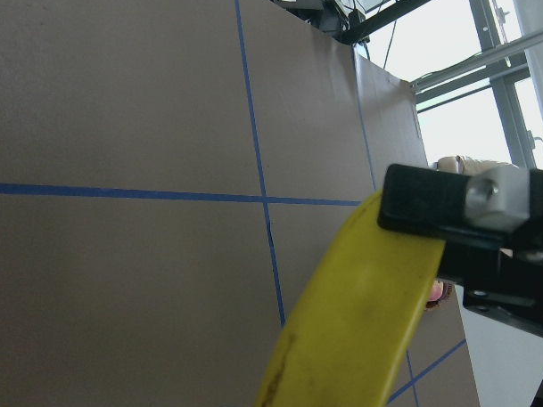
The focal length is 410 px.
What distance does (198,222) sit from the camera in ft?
1.800

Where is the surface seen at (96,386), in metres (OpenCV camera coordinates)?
(-0.172, 0.181, 0.405)

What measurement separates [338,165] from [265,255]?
1.038 feet

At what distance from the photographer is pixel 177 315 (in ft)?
1.620

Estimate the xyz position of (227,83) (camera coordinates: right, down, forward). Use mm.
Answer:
(-69, -190, 655)

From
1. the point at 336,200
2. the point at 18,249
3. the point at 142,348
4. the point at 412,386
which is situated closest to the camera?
the point at 18,249

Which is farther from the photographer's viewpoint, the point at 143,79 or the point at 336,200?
the point at 336,200

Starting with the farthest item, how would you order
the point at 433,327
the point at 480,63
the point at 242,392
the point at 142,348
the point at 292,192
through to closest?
1. the point at 480,63
2. the point at 433,327
3. the point at 292,192
4. the point at 242,392
5. the point at 142,348

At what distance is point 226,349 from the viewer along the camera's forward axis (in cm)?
53.9

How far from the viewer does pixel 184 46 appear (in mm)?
599

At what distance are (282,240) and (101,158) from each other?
31.6cm

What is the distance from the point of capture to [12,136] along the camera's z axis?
39.7 centimetres

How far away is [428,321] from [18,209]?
943 mm

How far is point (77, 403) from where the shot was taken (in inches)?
15.31

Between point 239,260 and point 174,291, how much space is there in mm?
119

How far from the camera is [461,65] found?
1211 mm

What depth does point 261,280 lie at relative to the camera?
616mm

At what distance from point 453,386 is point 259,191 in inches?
31.62

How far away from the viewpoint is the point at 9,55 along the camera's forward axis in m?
0.411

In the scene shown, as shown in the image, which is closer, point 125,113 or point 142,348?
point 142,348

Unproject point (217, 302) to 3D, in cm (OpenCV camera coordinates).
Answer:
(-7.2, 13.0, 54.4)

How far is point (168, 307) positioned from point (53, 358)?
0.443 ft

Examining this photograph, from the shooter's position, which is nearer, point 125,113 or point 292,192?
point 125,113
